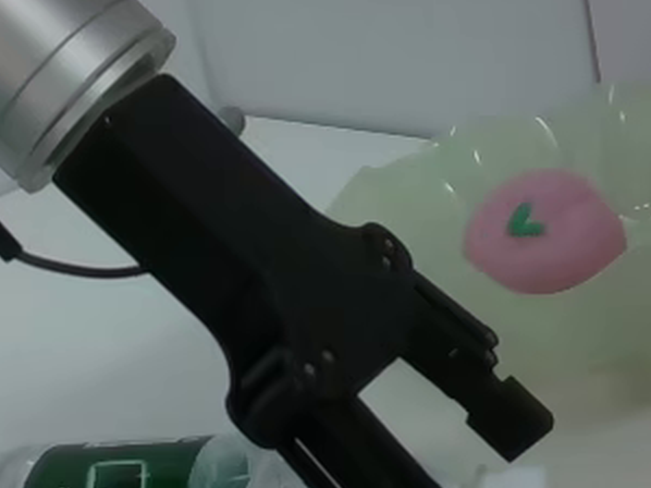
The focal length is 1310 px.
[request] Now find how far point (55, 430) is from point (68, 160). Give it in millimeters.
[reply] 264 mm
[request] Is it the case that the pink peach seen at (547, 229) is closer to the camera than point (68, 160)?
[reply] No
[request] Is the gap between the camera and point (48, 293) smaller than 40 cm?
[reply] No
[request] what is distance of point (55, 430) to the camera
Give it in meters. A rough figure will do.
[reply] 0.55 m
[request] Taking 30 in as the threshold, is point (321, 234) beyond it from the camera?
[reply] No
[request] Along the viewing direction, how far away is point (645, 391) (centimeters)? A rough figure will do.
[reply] 47 cm
